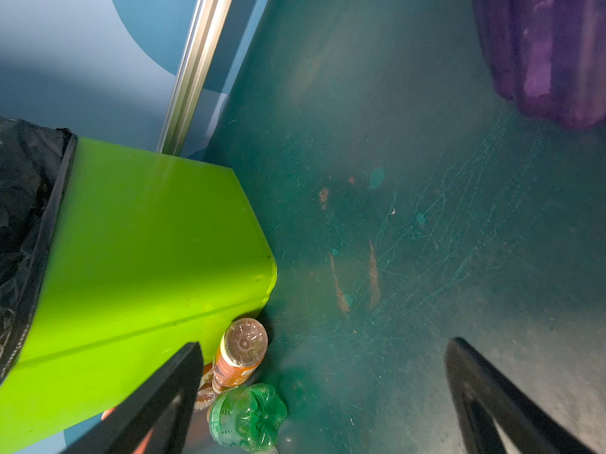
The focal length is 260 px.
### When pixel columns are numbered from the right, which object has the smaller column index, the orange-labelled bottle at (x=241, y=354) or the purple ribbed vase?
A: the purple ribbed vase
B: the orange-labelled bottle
A

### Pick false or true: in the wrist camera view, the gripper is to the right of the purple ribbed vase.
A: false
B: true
A

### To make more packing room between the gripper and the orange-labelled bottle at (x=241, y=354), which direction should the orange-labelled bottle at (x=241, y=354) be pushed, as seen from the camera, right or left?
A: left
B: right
A

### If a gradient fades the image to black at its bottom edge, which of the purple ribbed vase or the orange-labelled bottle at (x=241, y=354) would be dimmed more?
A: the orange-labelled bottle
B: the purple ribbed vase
A

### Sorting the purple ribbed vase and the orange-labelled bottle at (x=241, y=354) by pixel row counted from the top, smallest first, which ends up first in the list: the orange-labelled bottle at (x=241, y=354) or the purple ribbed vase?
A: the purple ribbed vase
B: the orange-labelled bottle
A

